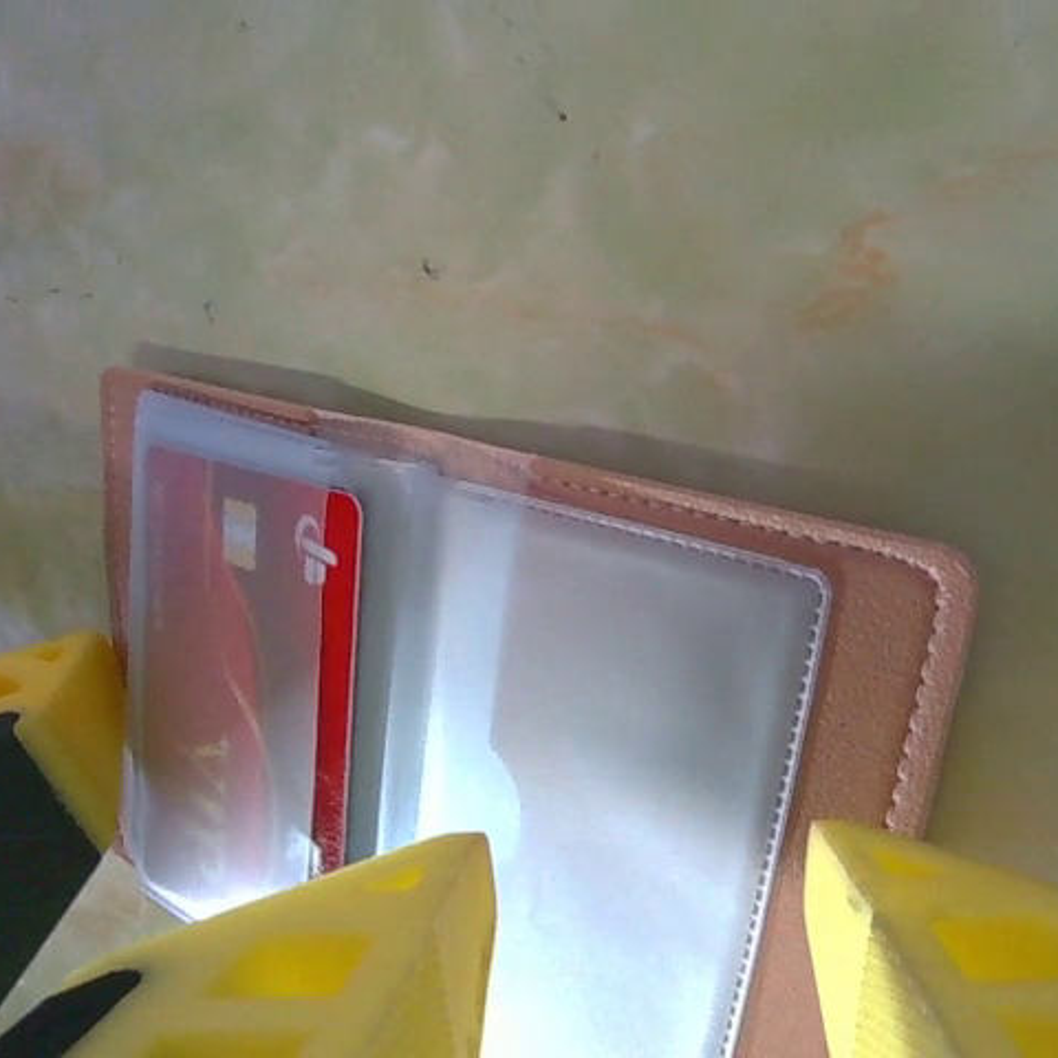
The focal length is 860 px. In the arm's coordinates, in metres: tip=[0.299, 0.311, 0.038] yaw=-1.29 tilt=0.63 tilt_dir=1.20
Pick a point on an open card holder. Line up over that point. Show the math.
Open card holder: at (889, 642)
Spot straight below the gripper: (736, 794)
Error right in the picture ≈ 0.020 m
Error up in the picture ≈ 0.021 m
Picture right, in the arm's axes = (cos(yaw), sin(yaw)) = (cos(-1.29), sin(-1.29)) = (0.277, -0.961)
Picture up, in the arm's axes = (-sin(yaw), cos(yaw)) = (0.961, 0.277)
Move = error right × picture right + error up × picture up = 0.020 × (0.277, -0.961) + 0.021 × (0.961, 0.277) = (0.026, -0.013) m
Goal = tip + move = (0.299, 0.311) + (0.026, -0.013) = (0.325, 0.298) m
Distance to move = √(0.026² + (-0.013)²) = 0.029 m
Already lined up (within 0.02 m)? 0.029 ≥ 0.02, so no
